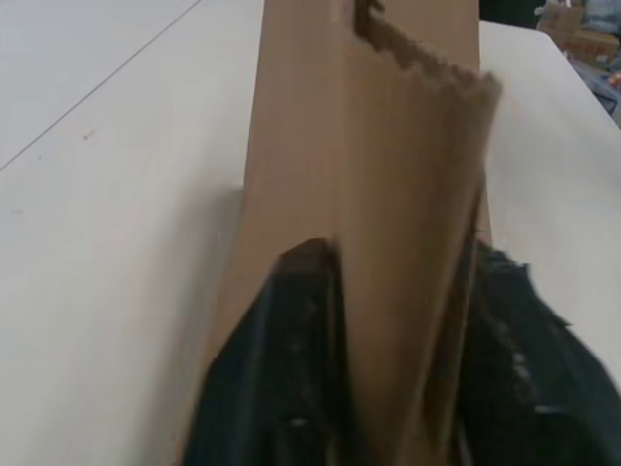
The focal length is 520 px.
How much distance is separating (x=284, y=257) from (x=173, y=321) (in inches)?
5.77

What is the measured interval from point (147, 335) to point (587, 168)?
311mm

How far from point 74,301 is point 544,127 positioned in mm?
355

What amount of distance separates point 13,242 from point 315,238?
7.99 inches

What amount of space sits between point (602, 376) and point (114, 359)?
0.177 meters

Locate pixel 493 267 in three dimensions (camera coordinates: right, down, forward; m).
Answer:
(0.024, 0.004, 0.067)

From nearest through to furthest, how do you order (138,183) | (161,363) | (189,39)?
(161,363) < (138,183) < (189,39)

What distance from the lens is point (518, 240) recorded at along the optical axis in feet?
0.920

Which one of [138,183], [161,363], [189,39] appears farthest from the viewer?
[189,39]

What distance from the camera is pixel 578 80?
0.510 metres

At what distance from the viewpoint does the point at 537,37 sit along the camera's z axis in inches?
24.60

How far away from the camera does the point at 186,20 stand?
19.72 inches

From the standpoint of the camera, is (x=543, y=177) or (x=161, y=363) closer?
(x=161, y=363)

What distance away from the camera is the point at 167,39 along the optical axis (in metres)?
0.454

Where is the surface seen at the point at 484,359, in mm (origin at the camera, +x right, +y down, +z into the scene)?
(20, 15, 61)

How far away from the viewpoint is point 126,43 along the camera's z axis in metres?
0.436

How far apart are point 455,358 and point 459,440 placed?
11mm

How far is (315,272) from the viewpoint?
0.073 metres

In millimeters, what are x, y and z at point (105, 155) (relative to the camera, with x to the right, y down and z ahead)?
(-116, -45, 303)

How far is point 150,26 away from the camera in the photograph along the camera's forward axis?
1.566 feet

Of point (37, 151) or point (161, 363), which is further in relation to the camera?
point (37, 151)

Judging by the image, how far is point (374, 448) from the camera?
69 mm
